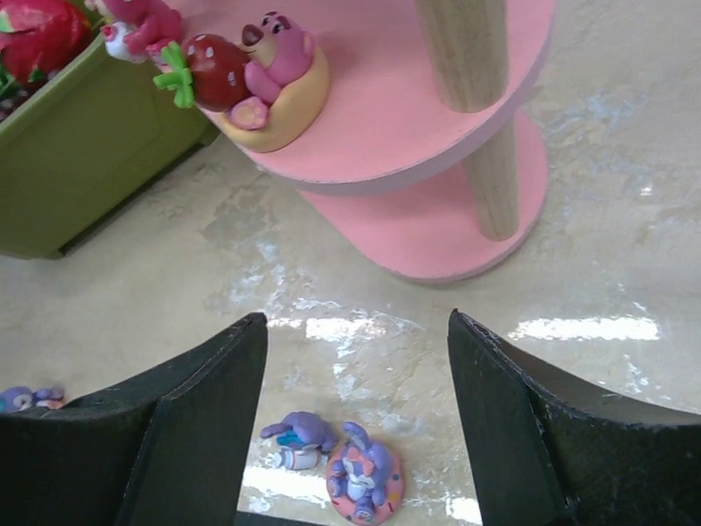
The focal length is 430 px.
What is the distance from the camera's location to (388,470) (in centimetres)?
30.2

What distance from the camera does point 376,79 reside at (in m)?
0.204

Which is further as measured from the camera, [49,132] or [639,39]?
[49,132]

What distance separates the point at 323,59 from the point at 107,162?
35.2cm

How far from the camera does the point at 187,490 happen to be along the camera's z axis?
82 millimetres

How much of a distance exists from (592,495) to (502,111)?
15.9cm

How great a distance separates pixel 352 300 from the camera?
389 millimetres

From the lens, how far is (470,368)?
12.0cm

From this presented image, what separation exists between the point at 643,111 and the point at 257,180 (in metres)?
0.364

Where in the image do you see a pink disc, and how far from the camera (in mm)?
(367, 482), 299 mm

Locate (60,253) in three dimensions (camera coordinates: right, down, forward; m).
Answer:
(-0.378, -0.020, 0.538)

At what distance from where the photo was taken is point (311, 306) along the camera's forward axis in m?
0.402

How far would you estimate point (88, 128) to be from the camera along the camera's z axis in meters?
0.409

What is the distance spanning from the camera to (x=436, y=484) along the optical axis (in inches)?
12.71

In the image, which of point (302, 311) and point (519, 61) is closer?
point (519, 61)

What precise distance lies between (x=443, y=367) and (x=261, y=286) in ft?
0.638

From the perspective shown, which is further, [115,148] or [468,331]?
[115,148]

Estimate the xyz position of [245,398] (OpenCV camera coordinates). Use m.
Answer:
(-0.033, 0.037, 0.123)
